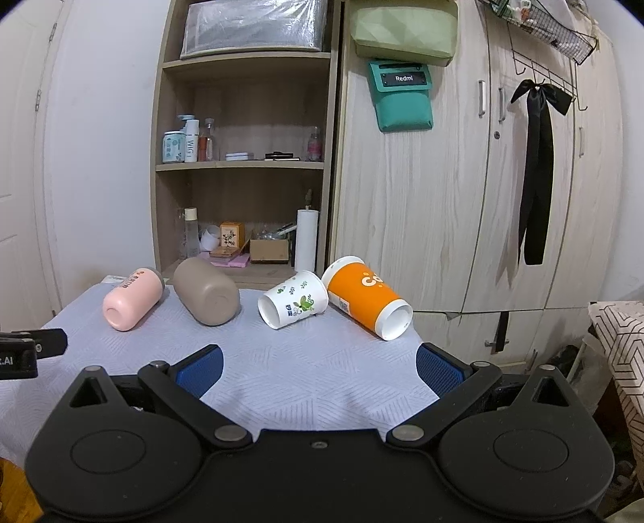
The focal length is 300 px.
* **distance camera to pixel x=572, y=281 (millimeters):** 804
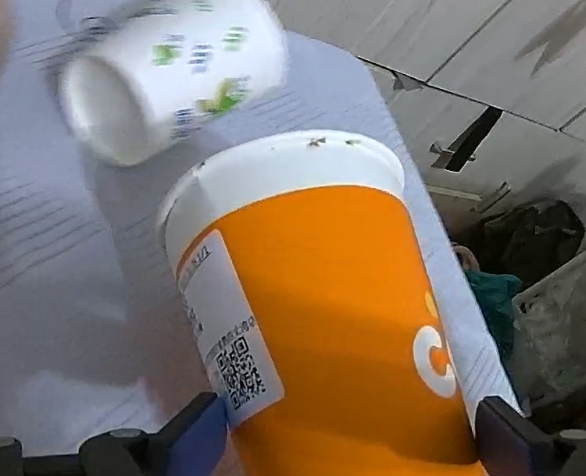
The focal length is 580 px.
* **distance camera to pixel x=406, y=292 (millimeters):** 144
